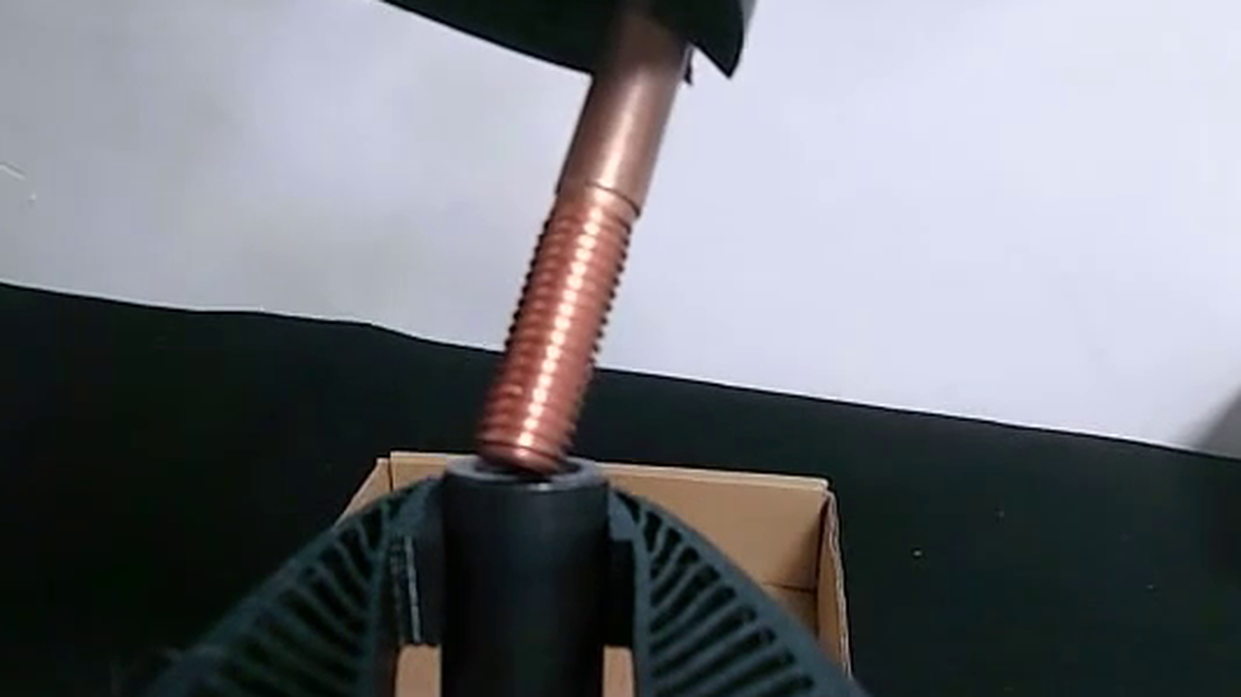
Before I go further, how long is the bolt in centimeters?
5.7
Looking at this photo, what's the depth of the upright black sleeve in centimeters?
12.2
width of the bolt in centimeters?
1.1
